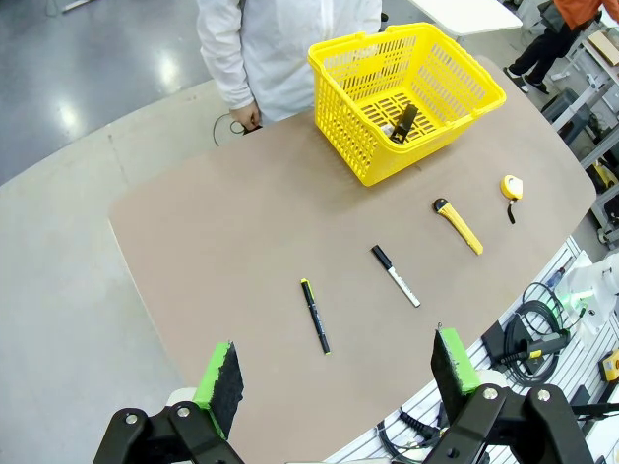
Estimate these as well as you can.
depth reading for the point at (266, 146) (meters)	0.70
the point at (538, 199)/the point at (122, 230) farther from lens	point at (538, 199)
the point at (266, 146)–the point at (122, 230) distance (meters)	0.32
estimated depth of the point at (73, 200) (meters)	1.48
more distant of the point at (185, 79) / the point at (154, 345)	point at (185, 79)
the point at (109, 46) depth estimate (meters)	1.94
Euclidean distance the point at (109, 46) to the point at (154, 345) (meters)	1.99
